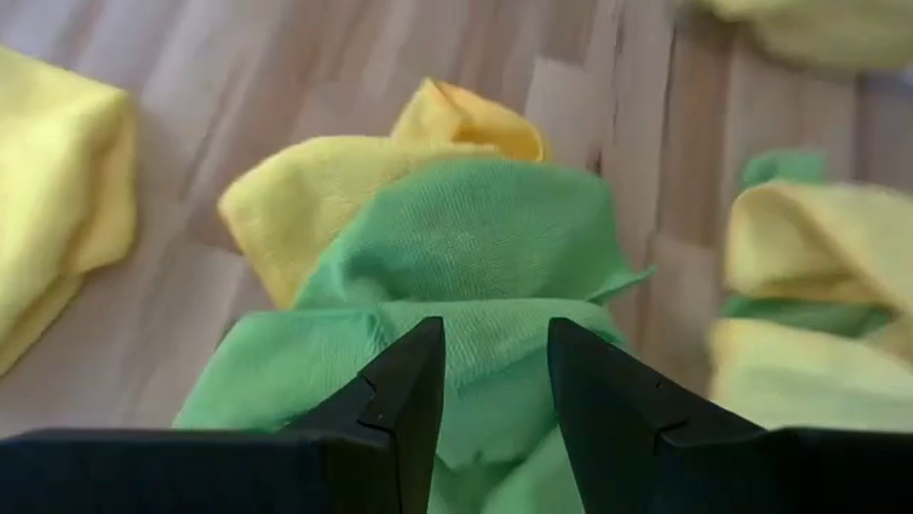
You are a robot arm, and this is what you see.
> Reading the photo right to left like a line of Arabic text, do you come to the yellow microfiber towel near column 850, row 34 after or before the photo's centre?
[a] before
[b] after
a
> Which side of the frame, left or right, is free of the green cloth near column 848, row 320?
[a] right
[b] left
b
> After a vertical flip (top swapped with bottom), which half of the image would the part of the yellow microfiber towel near column 850, row 34 be in, left or right?
[a] right
[b] left
a
